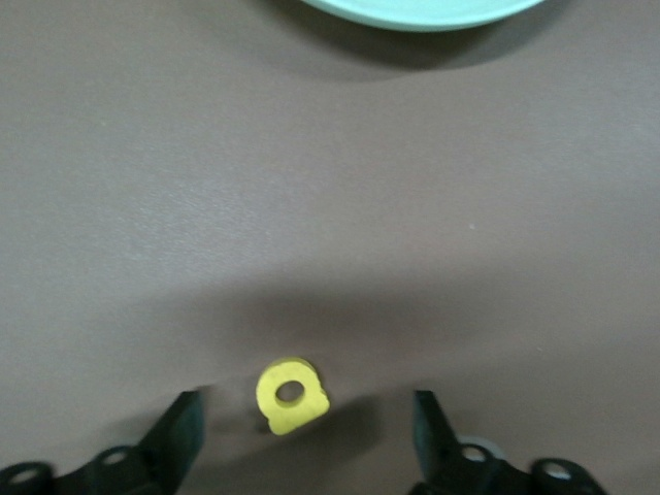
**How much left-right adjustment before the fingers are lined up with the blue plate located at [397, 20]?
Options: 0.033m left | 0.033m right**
0.033m right

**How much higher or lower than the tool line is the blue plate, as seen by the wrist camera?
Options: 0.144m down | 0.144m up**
0.144m up

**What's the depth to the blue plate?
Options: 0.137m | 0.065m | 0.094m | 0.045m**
0.137m

